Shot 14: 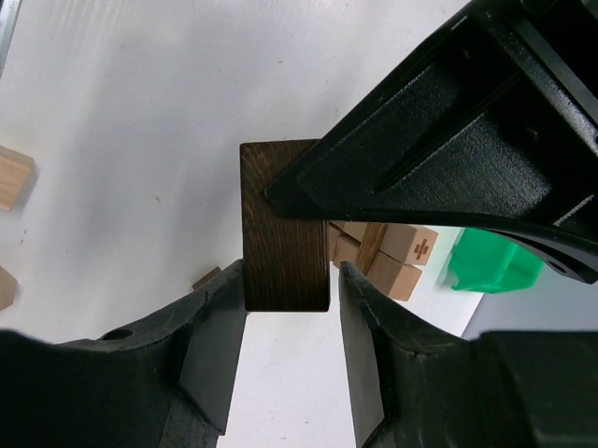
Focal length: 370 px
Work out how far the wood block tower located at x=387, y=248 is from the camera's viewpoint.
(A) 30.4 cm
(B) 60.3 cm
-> A
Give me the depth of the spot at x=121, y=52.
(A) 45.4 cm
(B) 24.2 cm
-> B
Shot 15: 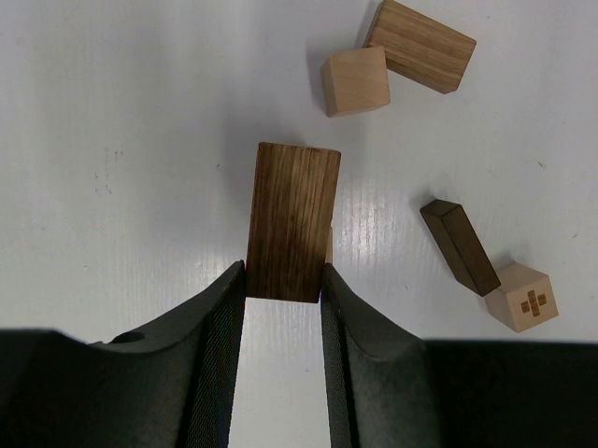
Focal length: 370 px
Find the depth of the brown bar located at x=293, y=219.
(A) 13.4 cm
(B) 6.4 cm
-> A
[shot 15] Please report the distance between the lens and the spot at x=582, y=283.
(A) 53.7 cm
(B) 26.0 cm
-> B
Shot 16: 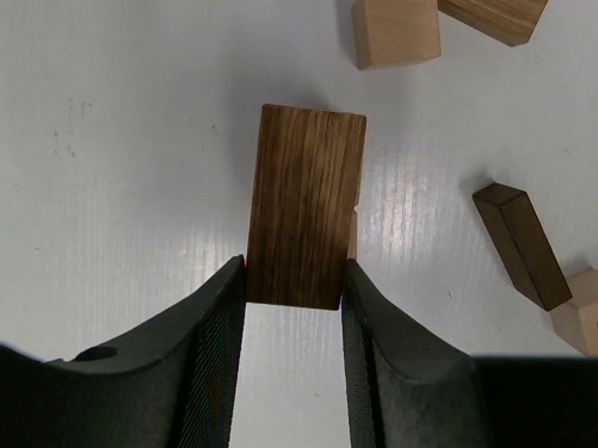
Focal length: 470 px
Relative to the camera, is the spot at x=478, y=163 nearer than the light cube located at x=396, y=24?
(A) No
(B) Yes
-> A
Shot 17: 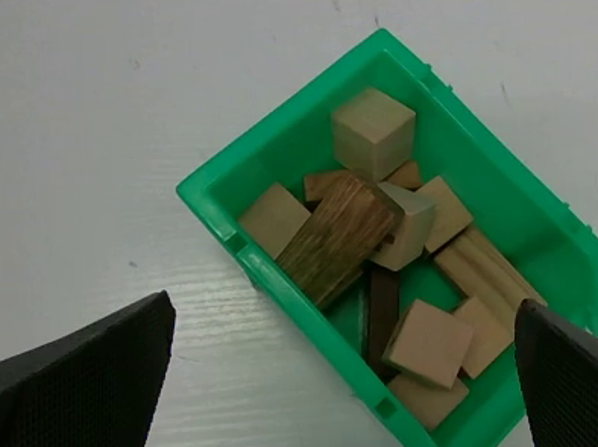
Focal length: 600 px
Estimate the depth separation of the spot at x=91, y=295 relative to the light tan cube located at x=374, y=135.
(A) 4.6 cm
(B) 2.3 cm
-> A
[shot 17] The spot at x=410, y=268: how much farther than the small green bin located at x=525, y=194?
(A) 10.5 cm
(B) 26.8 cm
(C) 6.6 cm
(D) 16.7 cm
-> C
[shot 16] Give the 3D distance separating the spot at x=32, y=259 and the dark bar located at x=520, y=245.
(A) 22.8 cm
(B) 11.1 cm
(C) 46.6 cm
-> A
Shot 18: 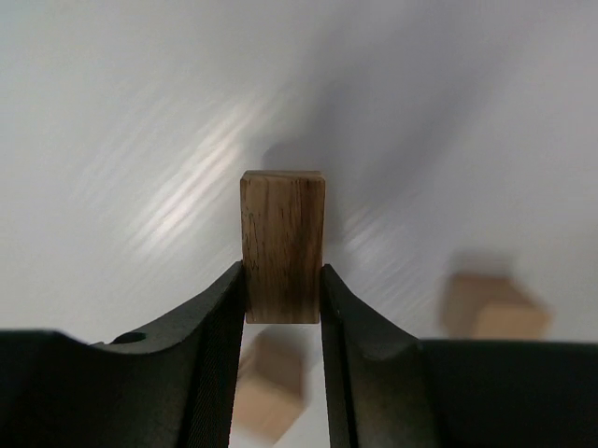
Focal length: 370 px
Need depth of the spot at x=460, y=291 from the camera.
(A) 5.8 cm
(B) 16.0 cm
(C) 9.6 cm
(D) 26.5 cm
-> B
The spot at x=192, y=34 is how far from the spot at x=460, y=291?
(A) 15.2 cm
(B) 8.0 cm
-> A
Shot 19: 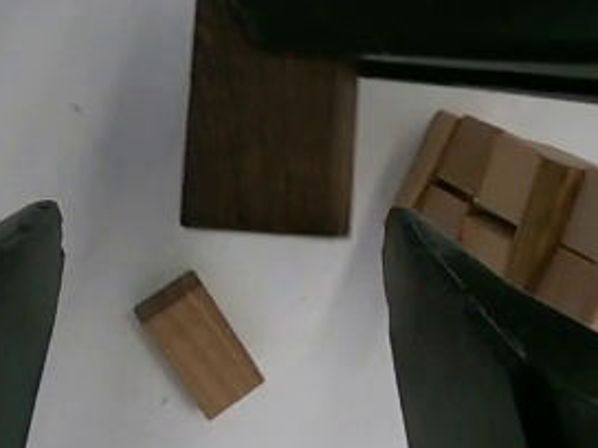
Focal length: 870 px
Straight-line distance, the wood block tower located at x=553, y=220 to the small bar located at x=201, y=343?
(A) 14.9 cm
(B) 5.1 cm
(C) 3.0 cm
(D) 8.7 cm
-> A
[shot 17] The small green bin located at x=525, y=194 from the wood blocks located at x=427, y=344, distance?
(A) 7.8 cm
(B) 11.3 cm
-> A
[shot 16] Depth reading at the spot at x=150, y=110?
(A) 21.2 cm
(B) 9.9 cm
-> A
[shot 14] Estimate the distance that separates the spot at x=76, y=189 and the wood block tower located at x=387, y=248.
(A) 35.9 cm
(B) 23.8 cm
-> B
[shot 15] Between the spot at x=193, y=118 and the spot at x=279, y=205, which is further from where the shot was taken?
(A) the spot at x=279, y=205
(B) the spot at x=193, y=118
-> B
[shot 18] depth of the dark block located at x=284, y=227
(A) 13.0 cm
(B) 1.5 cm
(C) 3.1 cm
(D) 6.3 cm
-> A
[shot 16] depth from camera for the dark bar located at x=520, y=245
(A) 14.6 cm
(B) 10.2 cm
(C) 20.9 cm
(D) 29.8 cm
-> C
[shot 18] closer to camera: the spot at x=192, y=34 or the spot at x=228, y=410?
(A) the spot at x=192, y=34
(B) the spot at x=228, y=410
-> B
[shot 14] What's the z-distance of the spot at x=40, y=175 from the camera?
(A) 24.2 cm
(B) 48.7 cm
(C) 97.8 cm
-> A
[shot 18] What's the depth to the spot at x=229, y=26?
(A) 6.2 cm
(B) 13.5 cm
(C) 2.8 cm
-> B
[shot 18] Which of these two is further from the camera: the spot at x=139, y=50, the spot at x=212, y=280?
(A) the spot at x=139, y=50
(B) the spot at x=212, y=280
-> B
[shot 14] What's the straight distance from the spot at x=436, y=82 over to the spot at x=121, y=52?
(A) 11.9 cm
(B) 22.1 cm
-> B
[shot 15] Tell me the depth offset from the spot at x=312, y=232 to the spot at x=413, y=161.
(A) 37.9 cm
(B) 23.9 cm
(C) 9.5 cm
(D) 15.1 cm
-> C
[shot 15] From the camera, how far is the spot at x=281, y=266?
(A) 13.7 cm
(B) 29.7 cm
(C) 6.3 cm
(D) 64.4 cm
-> A
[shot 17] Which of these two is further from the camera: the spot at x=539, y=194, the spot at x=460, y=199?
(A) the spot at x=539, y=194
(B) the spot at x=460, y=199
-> B
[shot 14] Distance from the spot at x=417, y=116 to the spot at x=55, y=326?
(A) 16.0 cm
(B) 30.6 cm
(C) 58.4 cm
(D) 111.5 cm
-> B
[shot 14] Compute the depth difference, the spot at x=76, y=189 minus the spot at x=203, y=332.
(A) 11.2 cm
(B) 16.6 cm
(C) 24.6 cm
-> B
